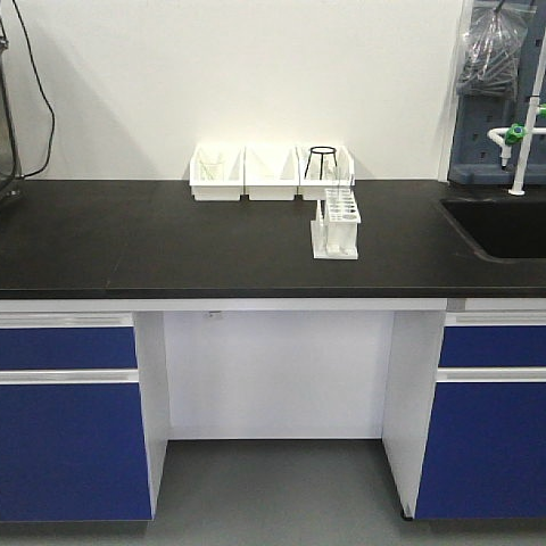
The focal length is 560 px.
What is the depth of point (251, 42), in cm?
163.5
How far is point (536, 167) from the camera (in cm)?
174.1
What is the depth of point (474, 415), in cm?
130.4
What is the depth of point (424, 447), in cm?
135.8
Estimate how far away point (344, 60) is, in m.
1.650
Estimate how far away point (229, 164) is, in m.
1.754
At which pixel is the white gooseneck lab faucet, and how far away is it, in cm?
(503, 140), 144.7 cm
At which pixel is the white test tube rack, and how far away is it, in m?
(334, 230), 1.262 m
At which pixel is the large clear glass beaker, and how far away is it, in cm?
(211, 170), 172.4 cm
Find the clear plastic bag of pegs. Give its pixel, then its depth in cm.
(494, 32), 158.0 cm
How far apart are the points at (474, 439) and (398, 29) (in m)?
1.145
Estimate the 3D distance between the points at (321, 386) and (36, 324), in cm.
85.1
